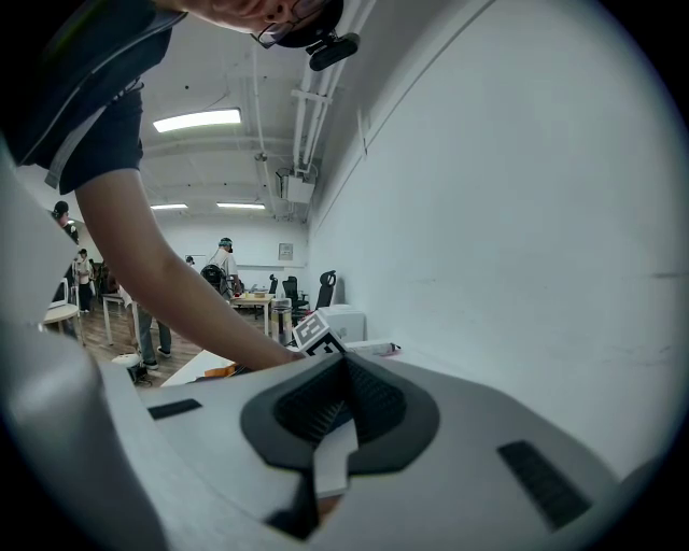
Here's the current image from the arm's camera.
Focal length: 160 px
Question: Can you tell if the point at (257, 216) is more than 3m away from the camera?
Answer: yes

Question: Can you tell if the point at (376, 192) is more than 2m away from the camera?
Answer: no

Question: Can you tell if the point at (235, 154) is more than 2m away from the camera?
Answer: yes

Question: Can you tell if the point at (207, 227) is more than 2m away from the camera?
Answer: yes

